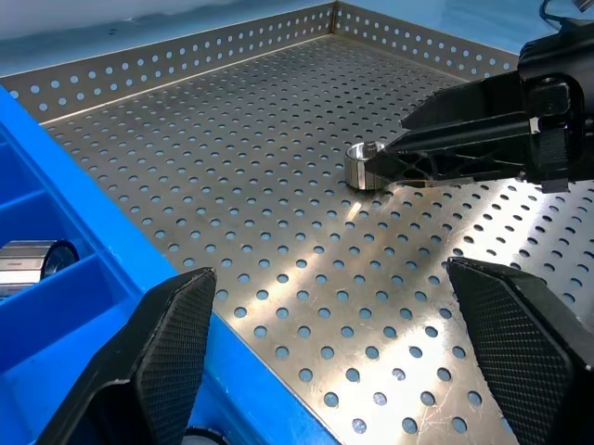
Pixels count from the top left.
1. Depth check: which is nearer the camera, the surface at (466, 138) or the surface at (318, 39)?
It looks like the surface at (466, 138) is nearer.
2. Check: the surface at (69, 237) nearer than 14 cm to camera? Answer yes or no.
No
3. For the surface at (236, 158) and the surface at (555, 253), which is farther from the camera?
The surface at (236, 158) is the farther one.
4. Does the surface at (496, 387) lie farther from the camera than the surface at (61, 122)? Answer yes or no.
No
